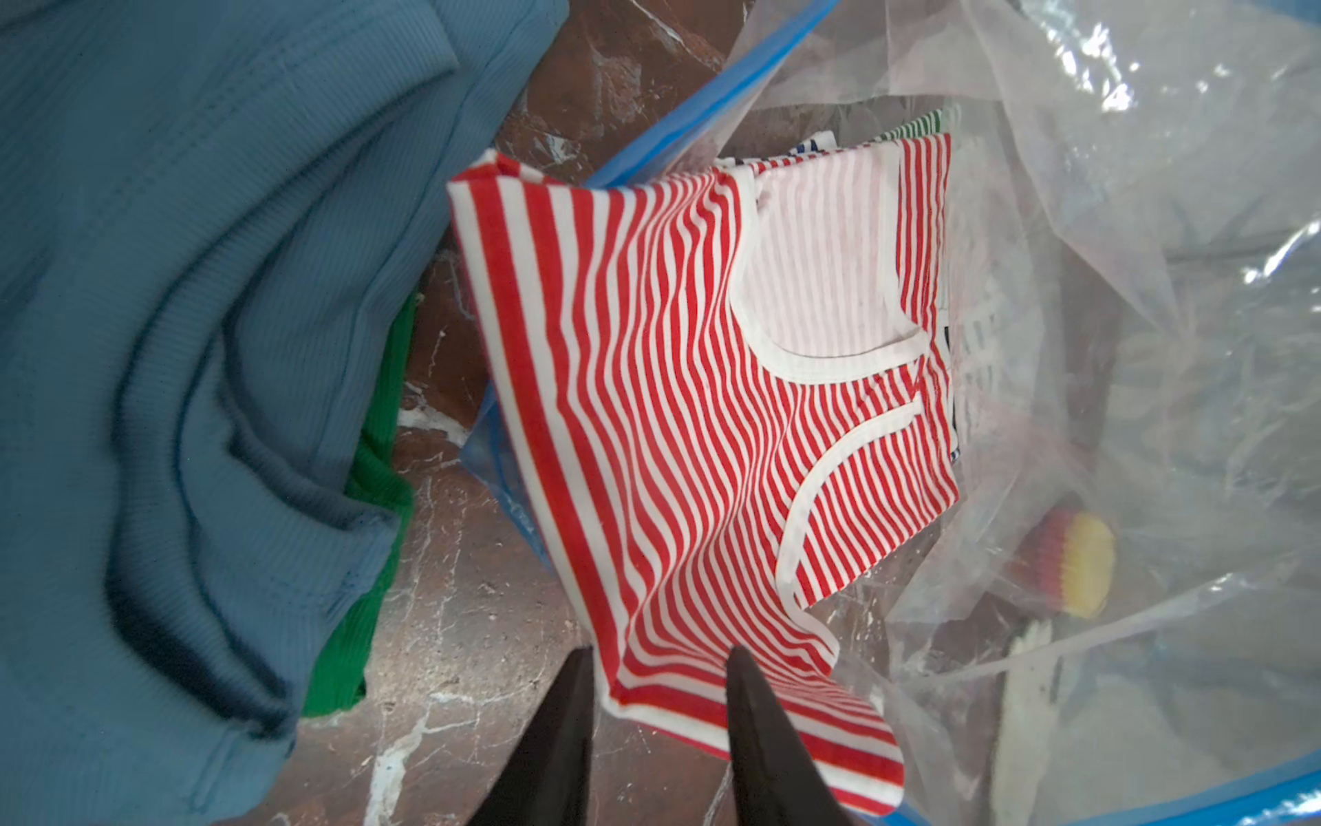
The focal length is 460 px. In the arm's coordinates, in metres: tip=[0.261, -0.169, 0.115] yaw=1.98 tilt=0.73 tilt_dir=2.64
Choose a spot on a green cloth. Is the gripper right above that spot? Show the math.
Green cloth: at (373, 486)
Going straight down, the gripper lands at: (603, 624)
Error right in the image ~ -0.045 m
Error up in the image ~ 0.027 m
Image right, in the arm's axes = (cos(yaw), sin(yaw)) = (cos(1.98), sin(1.98)) = (-0.398, 0.917)
Image up, in the arm's axes = (-sin(yaw), cos(yaw)) = (-0.917, -0.398)
Move = error right * image right + error up * image up = -0.045 * (-0.398, 0.917) + 0.027 * (-0.917, -0.398) = (-0.007, -0.052) m
New position = tip + move = (0.261, -0.169) + (-0.007, -0.052) = (0.254, -0.221) m
Length of the move = sqrt((-0.007)**2 + (-0.052)**2) = 0.052 m
Lined up (within 0.02 m)? 0.052 >= 0.02, so no
